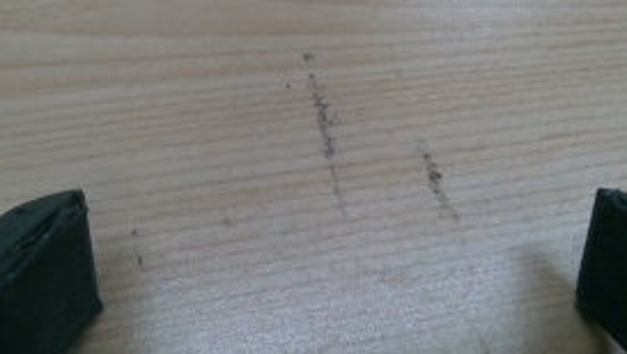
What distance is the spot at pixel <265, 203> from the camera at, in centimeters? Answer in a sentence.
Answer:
The spot at pixel <265, 203> appears at a camera distance of 10.5 cm.
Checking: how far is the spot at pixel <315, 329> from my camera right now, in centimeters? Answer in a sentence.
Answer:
The z-distance from the camera to the spot at pixel <315, 329> is 9.4 cm.
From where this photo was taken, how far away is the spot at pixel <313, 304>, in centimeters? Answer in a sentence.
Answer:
In this image, the depth of the spot at pixel <313, 304> is roughly 9.6 cm.
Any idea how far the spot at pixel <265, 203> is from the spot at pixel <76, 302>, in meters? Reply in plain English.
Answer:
Straight-line distance, the spot at pixel <265, 203> to the spot at pixel <76, 302>: 0.042 m.
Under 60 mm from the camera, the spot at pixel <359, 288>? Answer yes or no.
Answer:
No
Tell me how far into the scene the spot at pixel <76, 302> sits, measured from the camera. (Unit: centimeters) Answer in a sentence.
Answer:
In camera coordinates, the spot at pixel <76, 302> has a depth of 7.6 cm.
